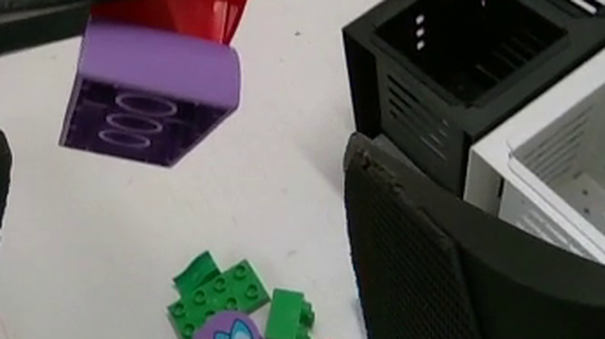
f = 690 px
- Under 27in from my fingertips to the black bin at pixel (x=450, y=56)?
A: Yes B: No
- A
